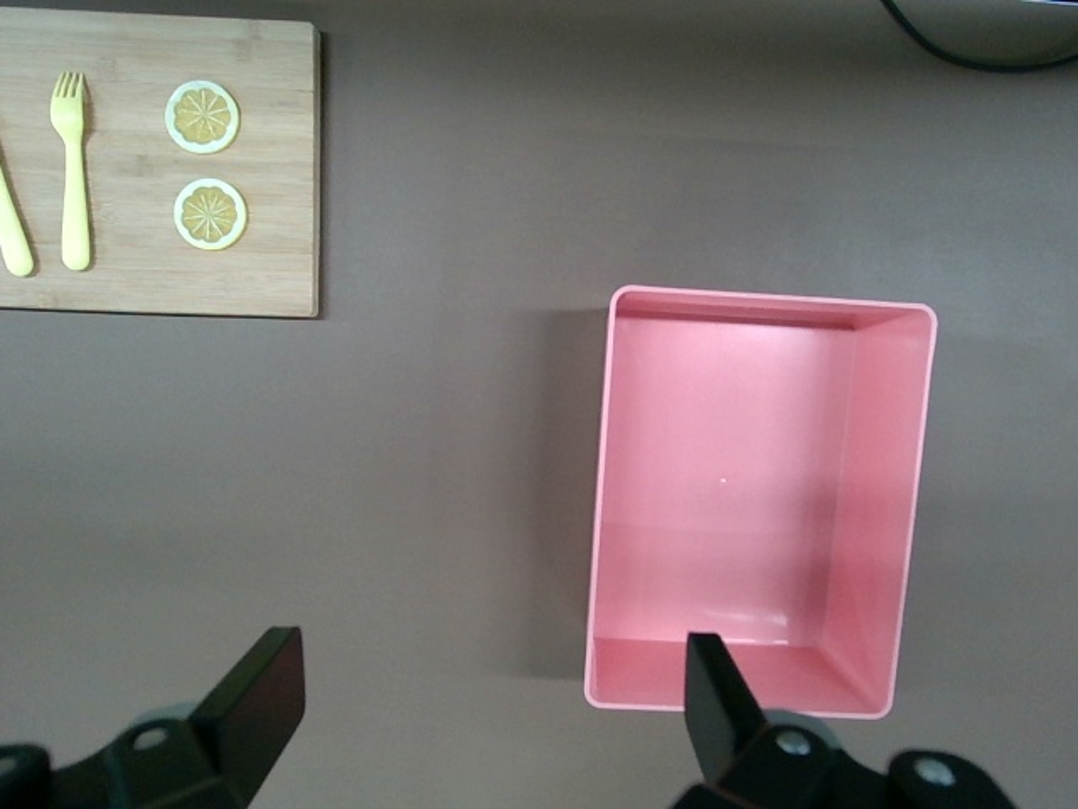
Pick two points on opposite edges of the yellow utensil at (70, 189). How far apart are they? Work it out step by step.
Physical span ≈ 15.8 cm
Edges: (66, 73), (74, 268)
Span in pixels = √((74 − 66)² + (268 − 73)²) = 195 px
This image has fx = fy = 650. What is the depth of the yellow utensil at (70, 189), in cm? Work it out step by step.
Depth = focal length × physical span ÷ span in pixels = 650 × 15.8 ÷ 195 = 52.7 cm
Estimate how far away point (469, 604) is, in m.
0.595
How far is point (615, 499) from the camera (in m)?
0.588
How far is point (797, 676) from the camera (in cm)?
55.4
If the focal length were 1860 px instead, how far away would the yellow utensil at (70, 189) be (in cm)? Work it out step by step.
Depth = focal length × physical span ÷ span in pixels = 1860 × 15.8 ÷ 195 = 150.7 cm
